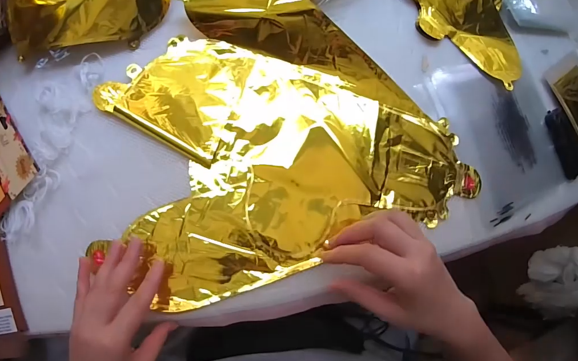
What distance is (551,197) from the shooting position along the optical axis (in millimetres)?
415

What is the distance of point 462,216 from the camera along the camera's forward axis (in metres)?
0.381

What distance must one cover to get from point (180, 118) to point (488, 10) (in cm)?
47.3

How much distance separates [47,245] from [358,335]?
41.1cm

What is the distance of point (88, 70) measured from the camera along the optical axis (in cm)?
34.4

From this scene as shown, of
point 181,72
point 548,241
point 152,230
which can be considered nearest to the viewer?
point 152,230

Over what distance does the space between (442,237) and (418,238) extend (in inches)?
4.31

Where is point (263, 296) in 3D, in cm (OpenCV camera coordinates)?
(-2.5, 11.5, 33.7)

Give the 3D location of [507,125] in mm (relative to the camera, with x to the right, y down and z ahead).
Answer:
(304, -78, 417)

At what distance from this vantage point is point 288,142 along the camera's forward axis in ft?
1.200

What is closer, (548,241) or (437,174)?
(437,174)

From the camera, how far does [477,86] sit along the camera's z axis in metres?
0.422

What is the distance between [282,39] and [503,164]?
1.054 ft

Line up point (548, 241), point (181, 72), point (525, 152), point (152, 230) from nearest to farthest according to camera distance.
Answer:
point (152, 230) < point (181, 72) < point (525, 152) < point (548, 241)

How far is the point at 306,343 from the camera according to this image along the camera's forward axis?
0.404 meters

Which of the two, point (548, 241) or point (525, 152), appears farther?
point (548, 241)

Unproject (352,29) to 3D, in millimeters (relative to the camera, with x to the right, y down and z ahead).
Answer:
(83, -192, 413)

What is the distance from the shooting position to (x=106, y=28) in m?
0.339

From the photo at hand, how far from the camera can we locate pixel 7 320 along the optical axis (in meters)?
0.272

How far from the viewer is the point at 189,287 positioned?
326 millimetres

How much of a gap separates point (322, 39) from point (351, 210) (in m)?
0.191

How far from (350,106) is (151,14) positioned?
25.7 cm
